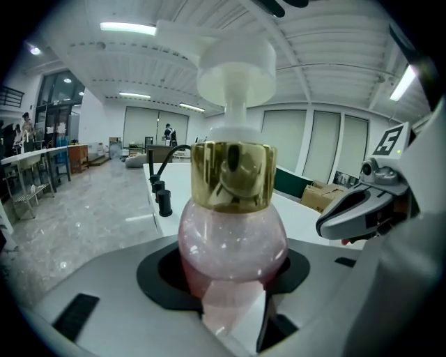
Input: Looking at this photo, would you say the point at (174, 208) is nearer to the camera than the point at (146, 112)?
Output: yes
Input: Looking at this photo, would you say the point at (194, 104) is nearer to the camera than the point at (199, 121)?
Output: yes
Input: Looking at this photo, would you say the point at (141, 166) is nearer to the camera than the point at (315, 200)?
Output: no
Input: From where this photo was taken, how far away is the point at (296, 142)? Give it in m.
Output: 2.79 metres
